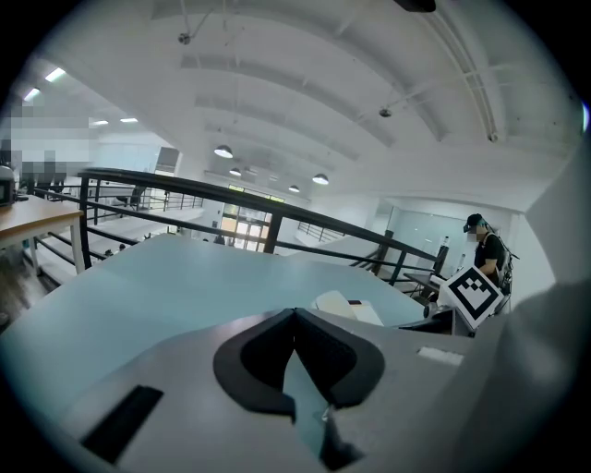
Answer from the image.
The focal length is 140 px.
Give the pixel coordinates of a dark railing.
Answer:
(278, 208)
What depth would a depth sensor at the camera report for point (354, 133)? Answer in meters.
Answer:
3.46
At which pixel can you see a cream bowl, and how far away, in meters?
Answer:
No cream bowl visible.
